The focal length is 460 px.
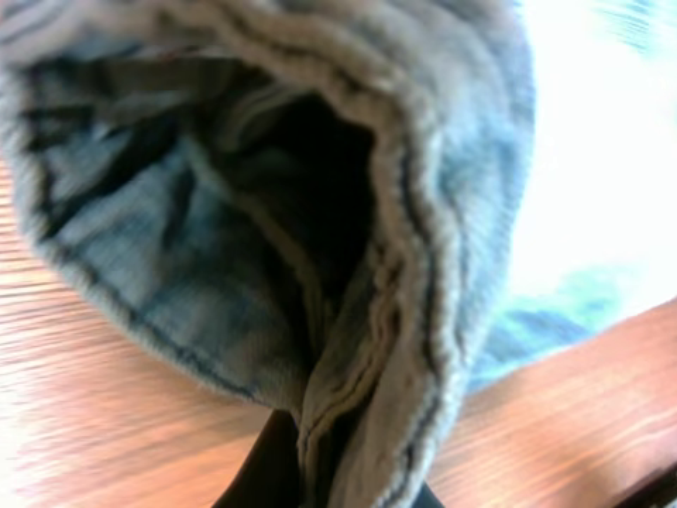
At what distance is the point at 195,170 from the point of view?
15.4cm

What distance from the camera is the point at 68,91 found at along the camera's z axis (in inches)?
5.14

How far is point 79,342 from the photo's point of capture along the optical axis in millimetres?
160

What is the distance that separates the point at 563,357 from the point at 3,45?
1.193 feet

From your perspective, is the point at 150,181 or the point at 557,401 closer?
the point at 150,181

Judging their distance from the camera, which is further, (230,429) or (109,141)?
(230,429)

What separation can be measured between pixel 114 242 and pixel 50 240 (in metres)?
0.019

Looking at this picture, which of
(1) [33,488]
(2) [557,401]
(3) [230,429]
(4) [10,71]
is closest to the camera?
(4) [10,71]

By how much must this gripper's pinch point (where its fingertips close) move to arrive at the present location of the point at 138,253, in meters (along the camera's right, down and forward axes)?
(-0.064, -0.034, 0.054)

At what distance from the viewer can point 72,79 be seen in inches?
5.12

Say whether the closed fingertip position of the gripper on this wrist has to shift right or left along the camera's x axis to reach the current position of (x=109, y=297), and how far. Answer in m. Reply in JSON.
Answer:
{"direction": "left", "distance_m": 0.074}

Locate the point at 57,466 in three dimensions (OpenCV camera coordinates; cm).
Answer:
(-10.7, 8.0, 17.1)

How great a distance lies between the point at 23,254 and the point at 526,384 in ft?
1.021

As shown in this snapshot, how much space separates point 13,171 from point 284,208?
8.2 centimetres

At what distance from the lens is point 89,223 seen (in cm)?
14.2

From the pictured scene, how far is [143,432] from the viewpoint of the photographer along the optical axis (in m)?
0.184

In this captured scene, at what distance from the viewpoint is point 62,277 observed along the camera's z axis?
14.6 centimetres

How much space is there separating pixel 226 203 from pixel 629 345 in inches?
15.14

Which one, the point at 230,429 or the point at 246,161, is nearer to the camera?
the point at 246,161

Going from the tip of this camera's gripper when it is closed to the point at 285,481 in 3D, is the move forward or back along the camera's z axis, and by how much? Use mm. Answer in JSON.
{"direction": "back", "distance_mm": 32}

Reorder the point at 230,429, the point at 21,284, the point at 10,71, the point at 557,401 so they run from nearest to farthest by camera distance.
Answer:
the point at 10,71, the point at 21,284, the point at 230,429, the point at 557,401

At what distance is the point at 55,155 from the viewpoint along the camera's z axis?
134 millimetres

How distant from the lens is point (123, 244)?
147 mm

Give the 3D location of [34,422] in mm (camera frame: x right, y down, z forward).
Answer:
(-109, 60, 161)

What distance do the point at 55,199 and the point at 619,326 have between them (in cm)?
40.1

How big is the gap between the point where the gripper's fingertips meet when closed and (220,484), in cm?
14.9

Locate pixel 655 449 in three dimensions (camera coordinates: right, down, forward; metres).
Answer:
(0.364, 0.225, 0.523)
